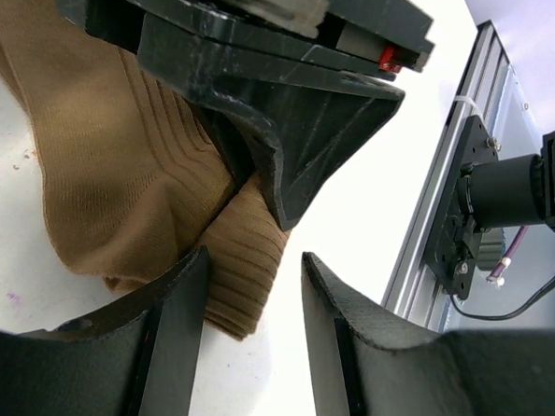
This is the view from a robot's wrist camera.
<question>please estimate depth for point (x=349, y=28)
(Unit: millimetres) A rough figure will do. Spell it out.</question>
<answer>Ninety-seven millimetres</answer>
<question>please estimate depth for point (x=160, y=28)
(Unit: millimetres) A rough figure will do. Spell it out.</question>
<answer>Seventy-two millimetres</answer>
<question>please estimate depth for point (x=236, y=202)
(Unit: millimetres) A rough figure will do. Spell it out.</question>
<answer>One hundred sixty-two millimetres</answer>
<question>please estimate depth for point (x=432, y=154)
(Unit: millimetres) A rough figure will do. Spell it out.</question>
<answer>Three hundred forty-seven millimetres</answer>
